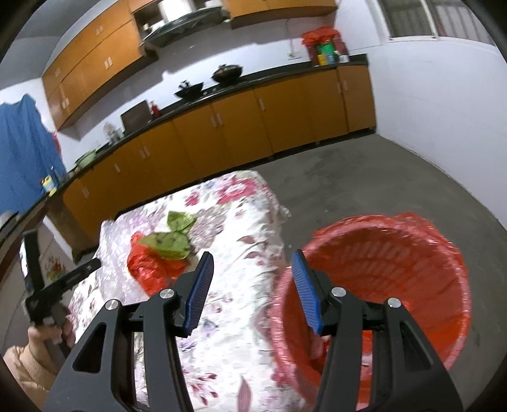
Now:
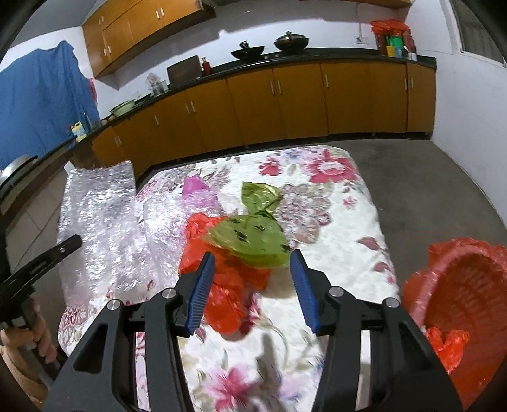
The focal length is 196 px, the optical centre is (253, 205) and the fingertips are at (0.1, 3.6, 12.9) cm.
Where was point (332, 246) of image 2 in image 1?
[220, 247]
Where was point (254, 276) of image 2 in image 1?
[169, 270]
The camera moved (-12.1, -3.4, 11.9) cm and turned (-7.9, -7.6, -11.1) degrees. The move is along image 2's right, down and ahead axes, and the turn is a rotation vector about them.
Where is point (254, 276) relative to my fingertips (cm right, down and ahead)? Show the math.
In image 1: (169, 270)
Lens distortion: too large to triangulate
Depth by eye ≈ 20.0 cm
Right of the camera ≈ 0.1 cm
Down from the camera ≈ 7.5 cm
Offset = (right, down, depth) − fingertips = (0.1, 7.5, 20.0) − (0.1, 3.6, 12.9) = (0.0, 3.9, 7.1) cm
Between the fingers? no
